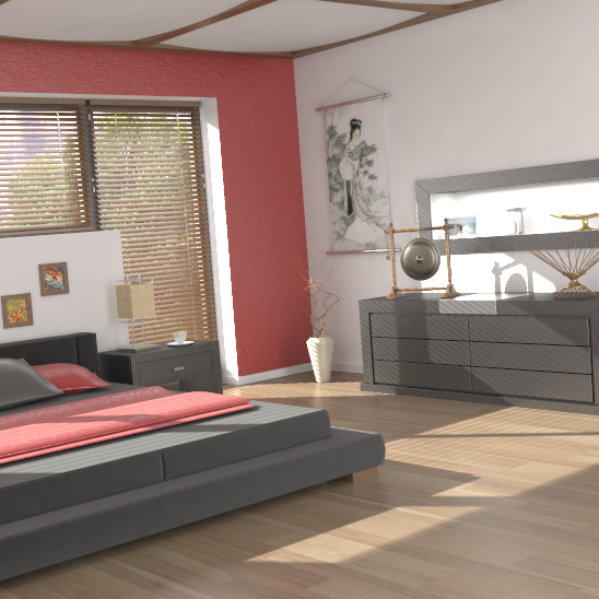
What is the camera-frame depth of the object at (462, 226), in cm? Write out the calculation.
Edges: (448, 220), (476, 220)
Real size parallel to the image plane ≈ 18.7 cm
Size in pixels = 476 - 448 = 28 px
Focal length ≈ 970 px
Depth = focal length × real size / size in pixels = 970 × 18.7 / 28 = 647.8 cm
